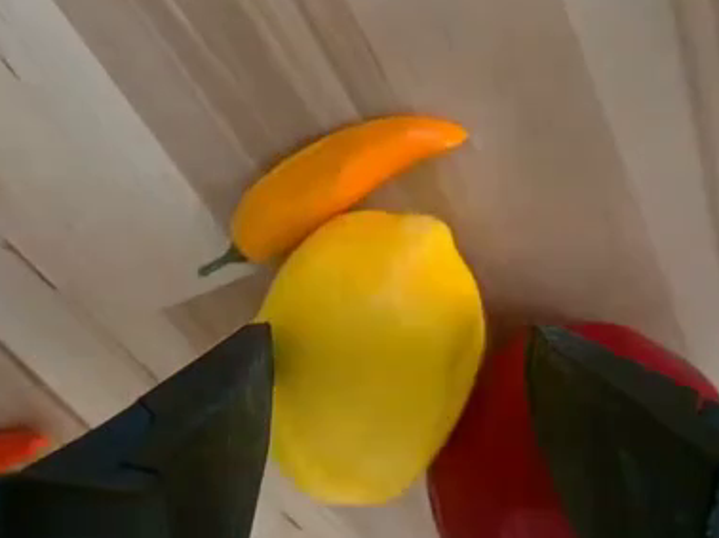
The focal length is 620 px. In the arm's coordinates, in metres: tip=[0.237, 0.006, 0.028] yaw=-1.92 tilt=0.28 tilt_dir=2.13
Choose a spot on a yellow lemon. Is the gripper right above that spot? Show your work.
Yellow lemon: at (369, 358)
Spot straight below the gripper: (412, 345)
Gap right in the image ≈ -0.007 m
Gap up in the image ≈ -0.001 m
Image right, in the arm's axes = (cos(yaw), sin(yaw)) = (cos(-1.92), sin(-1.92)) = (-0.342, -0.940)
Image up, in the arm's axes = (-sin(yaw), cos(yaw)) = (0.940, -0.342)
Move = gap right × image right + gap up × image up = -0.007 × (-0.342, -0.940) + (-0.001) × (0.940, -0.342) = (0.001, 0.007) m
New position = tip + move = (0.237, 0.006) + (0.001, 0.007) = (0.238, 0.013) m
Length of the move = √(0.001² + 0.007²) = 0.007 m
Lined up (within 0.02 m)? 0.007 < 0.02, so yes
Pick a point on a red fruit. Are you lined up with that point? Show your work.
Red fruit: at (491, 470)
Spot straight below the gripper: (412, 345)
Gap right in the image ≈ 0.017 m
Gap up in the image ≈ -0.025 m
Image right, in the arm's axes = (cos(yaw), sin(yaw)) = (cos(-1.92), sin(-1.92)) = (-0.342, -0.940)
Image up, in the arm's axes = (-sin(yaw), cos(yaw)) = (0.940, -0.342)
Move = gap right × image right + gap up × image up = 0.017 × (-0.342, -0.940) + (-0.025) × (0.940, -0.342) = (-0.029, -0.007) m
New position = tip + move = (0.237, 0.006) + (-0.029, -0.007) = (0.208, -0.001) m
Length of the move = √((-0.029)² + (-0.007)²) = 0.030 m
Lined up (within 0.02 m)? 0.030 ≥ 0.02, so no
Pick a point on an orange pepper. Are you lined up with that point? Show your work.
Orange pepper: at (341, 175)
Spot straight below the gripper: (412, 345)
Gap right in the image ≈ -0.019 m
Gap up in the image ≈ 0.019 m
Image right, in the arm's axes = (cos(yaw), sin(yaw)) = (cos(-1.92), sin(-1.92)) = (-0.342, -0.940)
Image up, in the arm's axes = (-sin(yaw), cos(yaw)) = (0.940, -0.342)
Move = gap right × image right + gap up × image up = -0.019 × (-0.342, -0.940) + 0.019 × (0.940, -0.342) = (0.024, 0.011) m
New position = tip + move = (0.237, 0.006) + (0.024, 0.011) = (0.261, 0.017) m
Length of the move = √(0.024² + 0.011²) = 0.026 m
Lined up (within 0.02 m)? 0.026 ≥ 0.02, so no
